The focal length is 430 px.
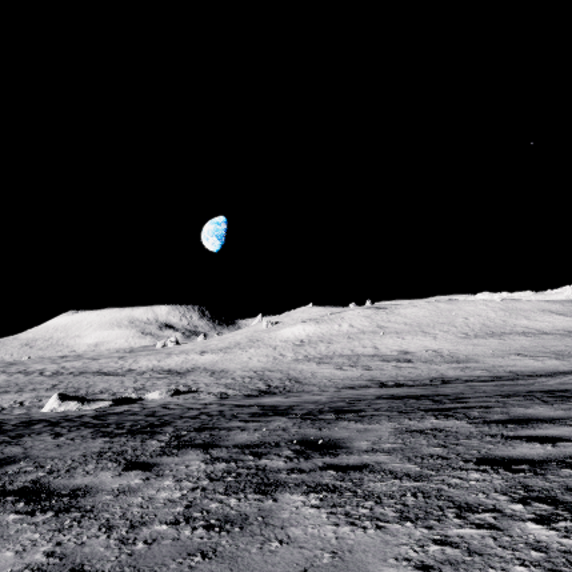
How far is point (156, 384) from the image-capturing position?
44555 millimetres

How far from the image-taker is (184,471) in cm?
438

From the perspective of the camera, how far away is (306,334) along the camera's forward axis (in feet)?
250

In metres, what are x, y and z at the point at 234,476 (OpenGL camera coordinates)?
(-0.42, -1.66, -3.92)

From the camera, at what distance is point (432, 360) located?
44.7m

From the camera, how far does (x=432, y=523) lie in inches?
88.9

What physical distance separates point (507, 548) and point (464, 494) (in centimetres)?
85

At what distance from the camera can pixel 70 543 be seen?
2.67 metres

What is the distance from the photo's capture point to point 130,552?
2412 millimetres

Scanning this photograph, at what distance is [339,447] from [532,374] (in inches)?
1180

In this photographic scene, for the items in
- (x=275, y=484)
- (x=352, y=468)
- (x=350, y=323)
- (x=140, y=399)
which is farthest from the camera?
(x=350, y=323)

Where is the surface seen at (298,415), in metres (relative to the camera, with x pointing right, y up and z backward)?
(0.32, -2.75, -9.29)

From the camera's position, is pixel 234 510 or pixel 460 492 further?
pixel 234 510

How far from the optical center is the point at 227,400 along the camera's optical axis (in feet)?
80.9

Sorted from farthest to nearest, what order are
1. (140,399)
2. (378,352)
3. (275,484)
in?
(378,352) > (140,399) > (275,484)

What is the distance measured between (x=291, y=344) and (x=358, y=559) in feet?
231

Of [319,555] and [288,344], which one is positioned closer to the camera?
[319,555]

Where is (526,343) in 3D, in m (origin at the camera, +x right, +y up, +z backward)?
(28.79, -7.06, -48.29)

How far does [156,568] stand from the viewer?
2.17 m

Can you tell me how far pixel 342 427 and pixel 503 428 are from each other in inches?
94.9

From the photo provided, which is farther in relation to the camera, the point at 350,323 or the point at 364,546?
the point at 350,323

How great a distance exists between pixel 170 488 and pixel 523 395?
7.02 metres

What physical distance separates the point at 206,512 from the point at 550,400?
5940mm
